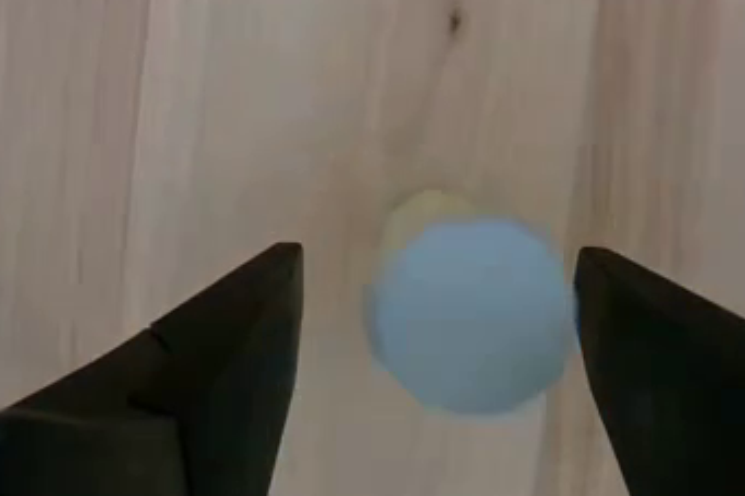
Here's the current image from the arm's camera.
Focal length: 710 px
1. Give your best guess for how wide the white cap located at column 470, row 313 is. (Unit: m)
roughly 0.028 m
